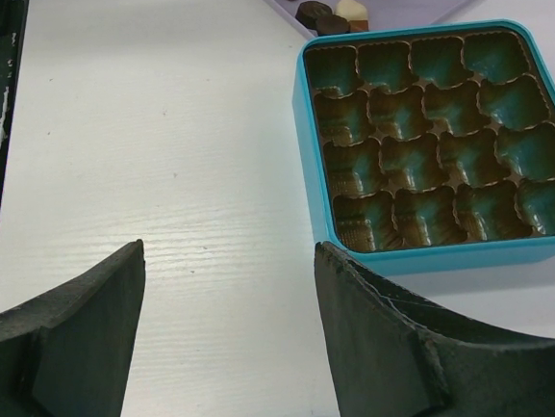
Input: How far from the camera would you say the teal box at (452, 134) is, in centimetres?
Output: Approx. 32.2 cm.
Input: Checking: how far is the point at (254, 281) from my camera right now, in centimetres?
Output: Approx. 31.8 cm.
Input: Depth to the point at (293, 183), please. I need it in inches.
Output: Approx. 13.8 in.
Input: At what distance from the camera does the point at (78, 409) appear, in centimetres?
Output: Approx. 8.1 cm.
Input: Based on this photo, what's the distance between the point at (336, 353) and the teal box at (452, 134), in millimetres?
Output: Approx. 251 mm.
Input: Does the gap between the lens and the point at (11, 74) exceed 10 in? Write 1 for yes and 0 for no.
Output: 1
